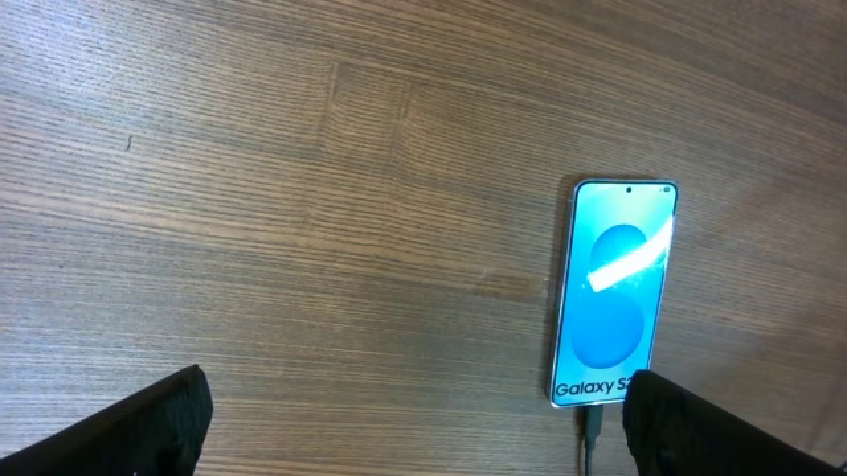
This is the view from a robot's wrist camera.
Prompt: Whats the length of the phone
Measure in cm. Digits only.
Response: 14.5

Prompt: Camera distance of the phone (cm)? Digits only.
Response: 25.1

